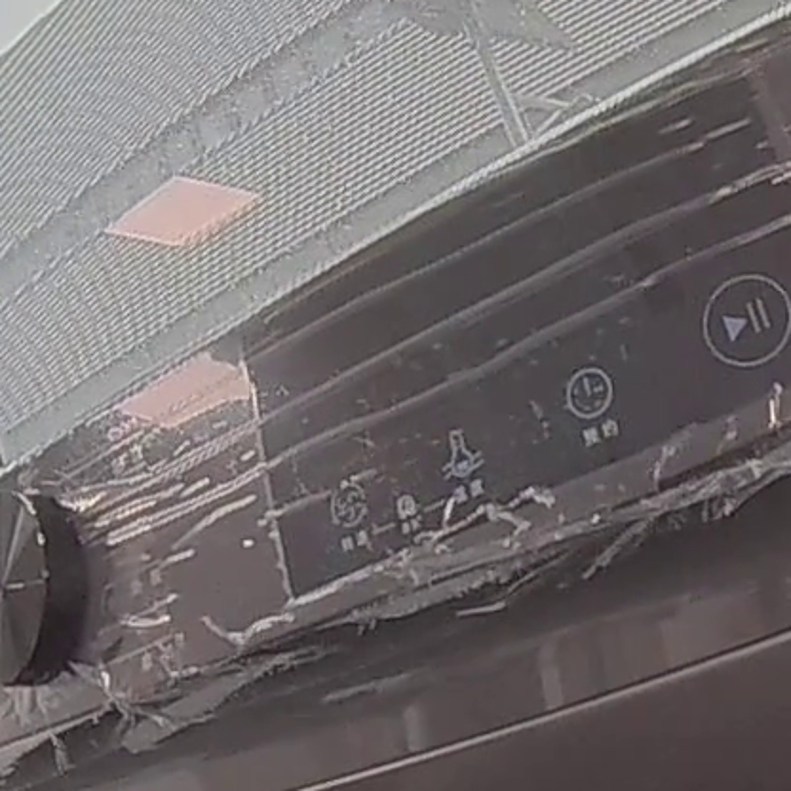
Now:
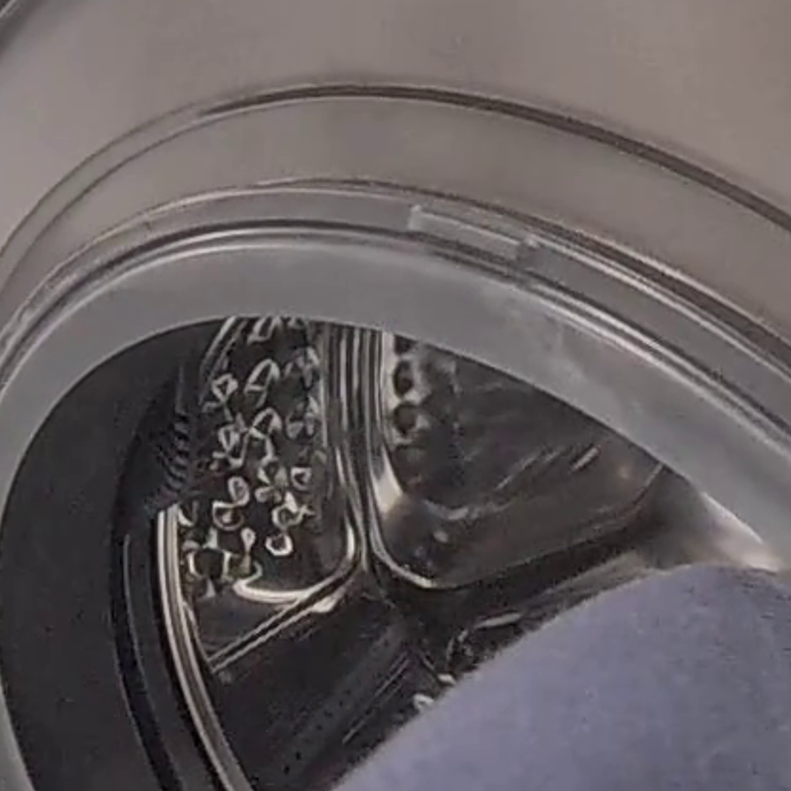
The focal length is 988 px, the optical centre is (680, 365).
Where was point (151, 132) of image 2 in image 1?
out of view
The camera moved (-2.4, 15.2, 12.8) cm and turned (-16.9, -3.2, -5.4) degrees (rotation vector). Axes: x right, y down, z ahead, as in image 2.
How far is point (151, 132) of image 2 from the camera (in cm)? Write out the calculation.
Match in image 1: out of view, so can't triangulate
Depth by eye ≈ 17.5 cm
